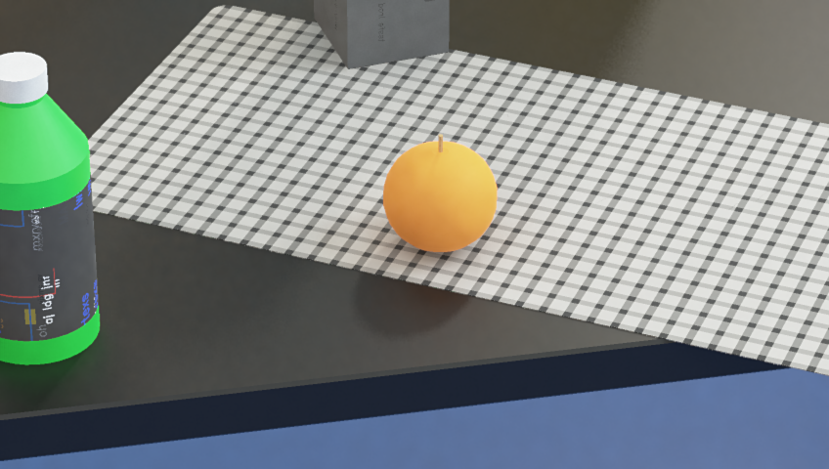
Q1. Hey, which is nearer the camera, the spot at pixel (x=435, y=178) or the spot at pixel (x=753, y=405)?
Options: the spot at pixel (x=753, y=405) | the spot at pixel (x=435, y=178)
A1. the spot at pixel (x=435, y=178)

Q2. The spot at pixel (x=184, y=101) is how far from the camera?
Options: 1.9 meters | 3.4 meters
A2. 1.9 meters

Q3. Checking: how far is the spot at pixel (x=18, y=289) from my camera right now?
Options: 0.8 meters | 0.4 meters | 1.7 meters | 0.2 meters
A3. 1.7 meters

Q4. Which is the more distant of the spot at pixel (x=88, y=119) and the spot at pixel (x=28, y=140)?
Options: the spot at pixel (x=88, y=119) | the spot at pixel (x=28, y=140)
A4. the spot at pixel (x=88, y=119)

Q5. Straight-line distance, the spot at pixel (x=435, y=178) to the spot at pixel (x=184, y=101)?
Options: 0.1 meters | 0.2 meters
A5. 0.2 meters

